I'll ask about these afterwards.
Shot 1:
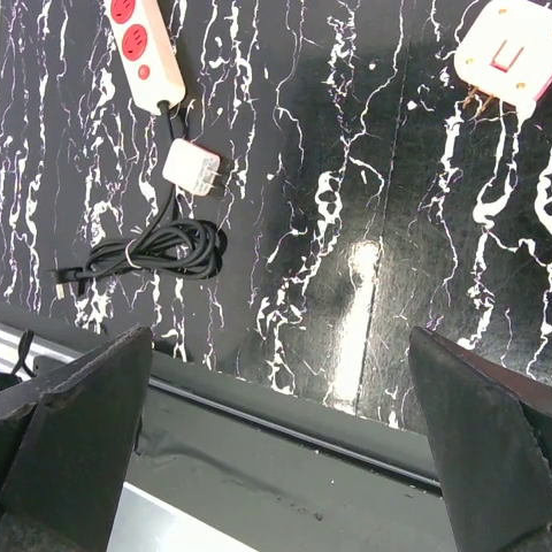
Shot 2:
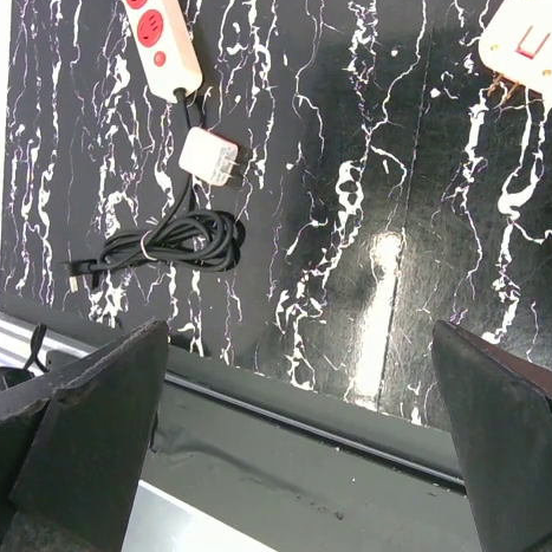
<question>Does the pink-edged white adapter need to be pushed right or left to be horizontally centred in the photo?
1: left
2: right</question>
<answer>1</answer>
